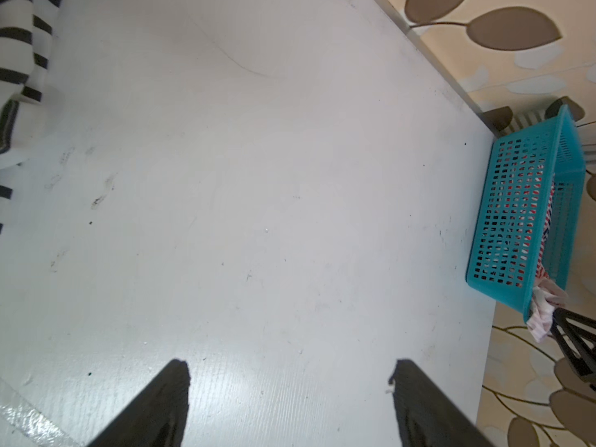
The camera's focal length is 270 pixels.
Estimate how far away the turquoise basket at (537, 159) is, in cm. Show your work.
Real size ≈ 30.4 cm
Edges: (510, 307), (548, 119)
Size in the image = √((548 − 510)² + (307 − 119)²) = 192 px
Distance from the camera = focal length × real size / size in the image = 270 × 30.4 / 192 = 42.8 cm
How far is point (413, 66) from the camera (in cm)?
37.1
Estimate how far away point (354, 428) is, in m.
0.362
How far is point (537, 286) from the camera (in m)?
0.461
